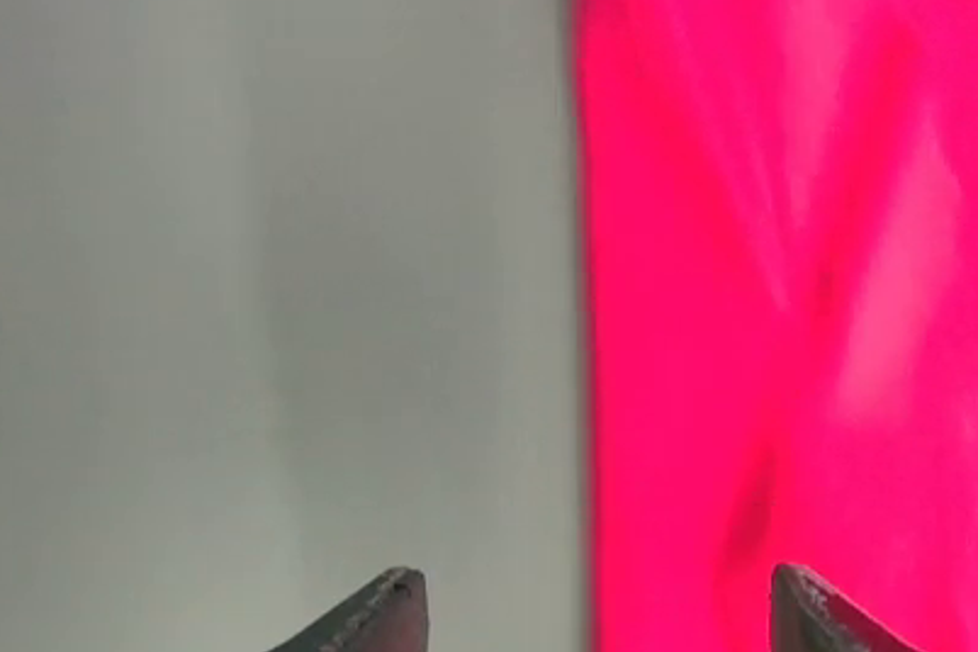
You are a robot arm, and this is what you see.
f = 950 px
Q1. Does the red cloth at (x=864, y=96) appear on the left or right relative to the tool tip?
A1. right

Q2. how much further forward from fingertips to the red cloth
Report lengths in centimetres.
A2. 18.1

